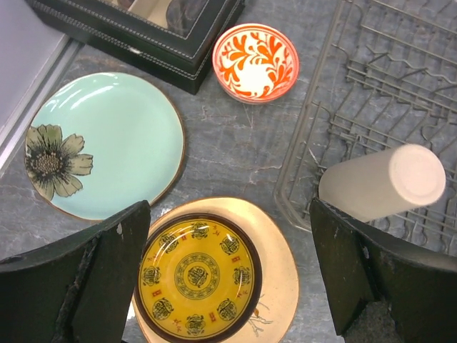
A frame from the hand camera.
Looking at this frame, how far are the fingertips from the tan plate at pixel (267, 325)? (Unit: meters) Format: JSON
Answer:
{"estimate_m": 0.25}
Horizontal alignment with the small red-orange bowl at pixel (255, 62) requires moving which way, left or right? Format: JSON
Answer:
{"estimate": "right"}
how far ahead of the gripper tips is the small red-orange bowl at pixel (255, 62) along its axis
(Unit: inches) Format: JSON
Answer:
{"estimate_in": 12}
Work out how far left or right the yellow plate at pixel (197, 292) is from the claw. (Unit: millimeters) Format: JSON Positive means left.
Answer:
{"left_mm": 41}
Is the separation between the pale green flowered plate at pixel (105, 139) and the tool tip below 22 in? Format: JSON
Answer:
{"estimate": true}
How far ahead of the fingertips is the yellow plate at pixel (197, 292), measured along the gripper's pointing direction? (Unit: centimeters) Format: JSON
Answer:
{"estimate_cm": 2}
